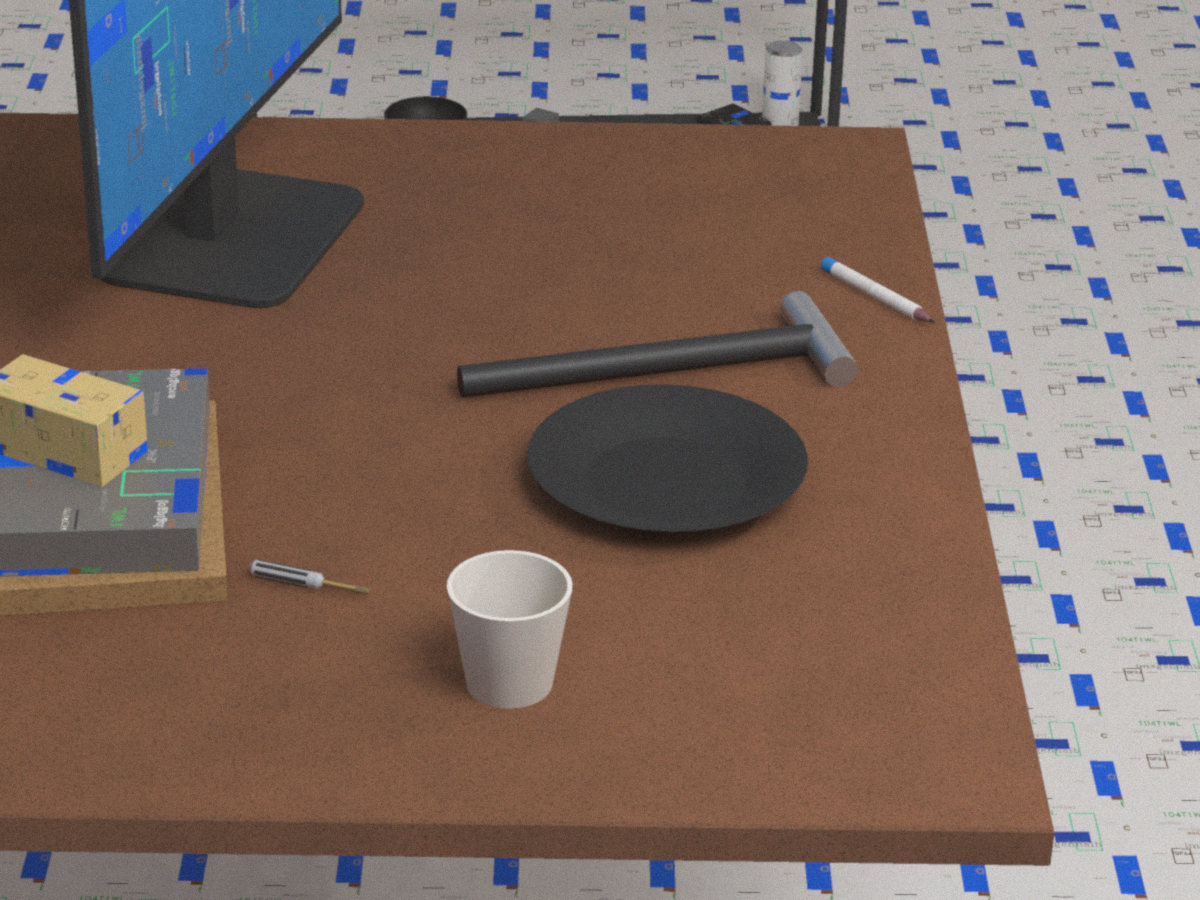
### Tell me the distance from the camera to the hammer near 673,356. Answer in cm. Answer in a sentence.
In this image, the depth of the hammer near 673,356 is roughly 224 centimeters.

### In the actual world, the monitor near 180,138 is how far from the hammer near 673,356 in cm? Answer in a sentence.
A string stretched from the monitor near 180,138 to the hammer near 673,356 would measure 43 centimeters.

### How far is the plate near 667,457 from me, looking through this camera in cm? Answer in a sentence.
The picture puts the plate near 667,457 at a depth of 214 centimeters.

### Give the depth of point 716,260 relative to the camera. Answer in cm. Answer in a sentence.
The camera sees point 716,260 at a depth of 242 centimeters.

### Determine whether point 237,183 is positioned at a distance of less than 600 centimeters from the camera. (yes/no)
Yes.

